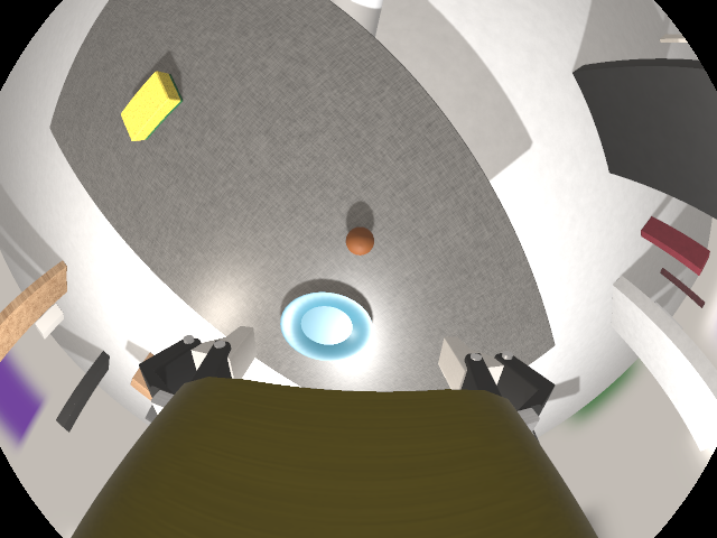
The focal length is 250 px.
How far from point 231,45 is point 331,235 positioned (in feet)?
1.093

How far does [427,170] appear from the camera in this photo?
31.7 cm

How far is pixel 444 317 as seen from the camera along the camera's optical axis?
44.0cm

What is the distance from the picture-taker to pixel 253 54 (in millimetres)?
228

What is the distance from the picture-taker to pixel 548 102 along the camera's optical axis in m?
0.700

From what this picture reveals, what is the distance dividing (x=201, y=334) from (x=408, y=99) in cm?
157.1

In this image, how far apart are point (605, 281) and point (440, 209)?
1875 mm

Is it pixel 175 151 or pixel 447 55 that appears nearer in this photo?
pixel 175 151

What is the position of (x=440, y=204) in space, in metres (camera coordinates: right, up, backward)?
(0.120, 0.094, -0.340)

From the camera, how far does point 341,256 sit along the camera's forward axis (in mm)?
377

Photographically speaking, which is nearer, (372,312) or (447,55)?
(372,312)

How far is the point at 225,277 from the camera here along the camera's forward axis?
15.40 inches

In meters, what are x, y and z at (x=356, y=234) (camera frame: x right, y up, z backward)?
(-0.002, 0.045, -0.326)

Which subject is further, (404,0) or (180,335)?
(180,335)

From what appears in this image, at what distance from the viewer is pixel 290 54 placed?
0.234 metres

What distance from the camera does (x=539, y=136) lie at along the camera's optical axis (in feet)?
2.569

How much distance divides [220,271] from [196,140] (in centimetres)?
22.2
